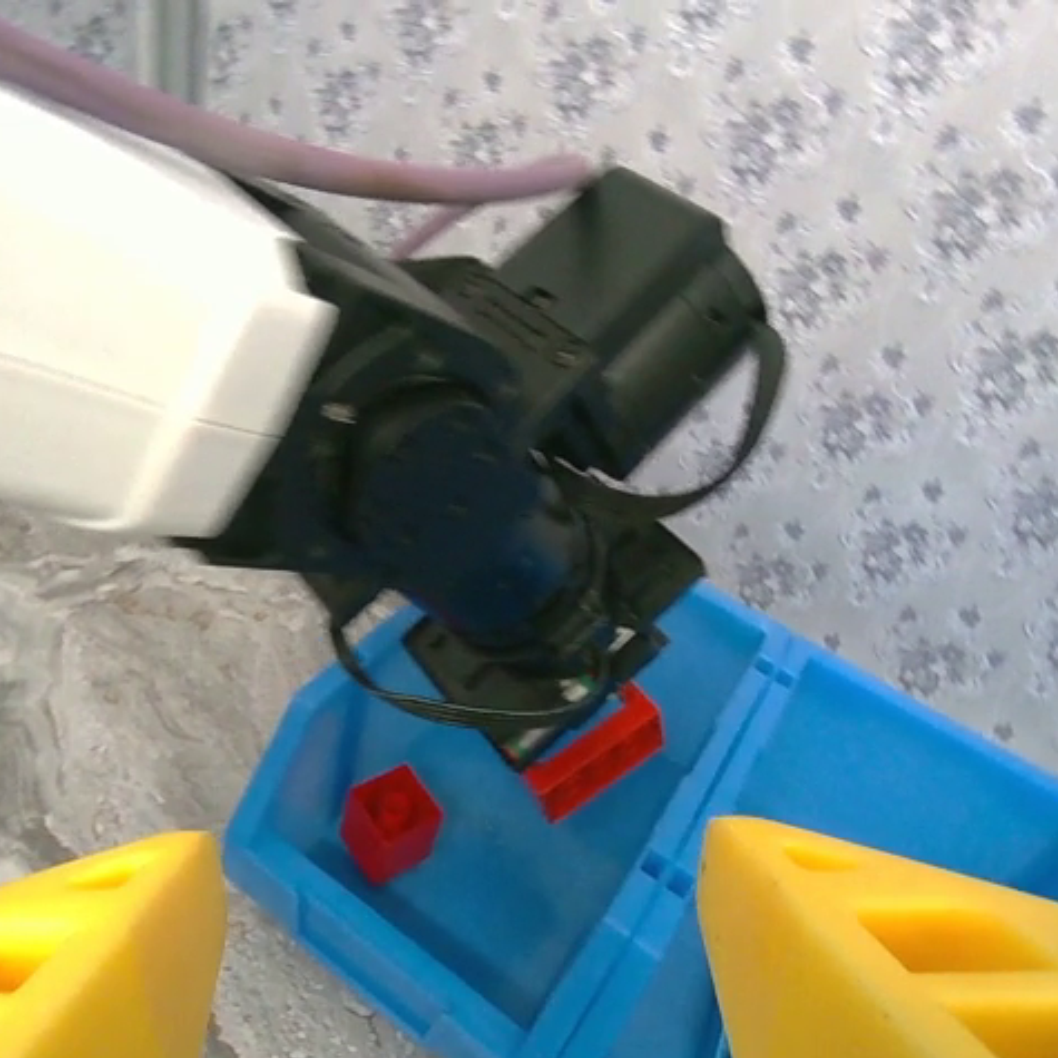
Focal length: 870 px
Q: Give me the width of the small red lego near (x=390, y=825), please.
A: 4.6cm.
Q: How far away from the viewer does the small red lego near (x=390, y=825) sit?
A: 39.2cm.
